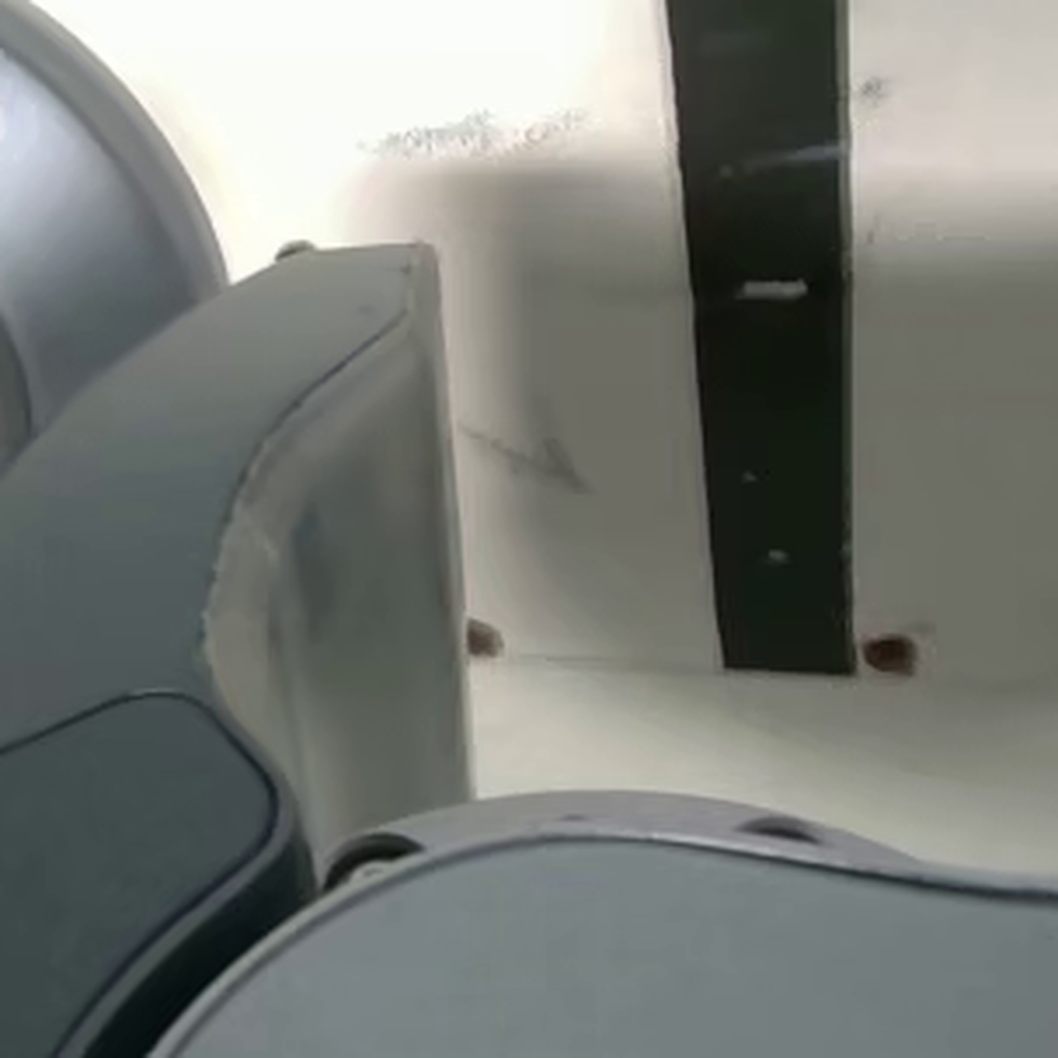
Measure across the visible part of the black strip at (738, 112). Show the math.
Physical span ~ 1.9 cm
Edges: (678, 114), (845, 110)
Span in pixels = sqrt((845 - 678)**2 + (114 - 110)**2) = 167 px
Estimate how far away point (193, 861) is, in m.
0.066
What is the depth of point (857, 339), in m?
0.174
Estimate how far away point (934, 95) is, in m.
0.154
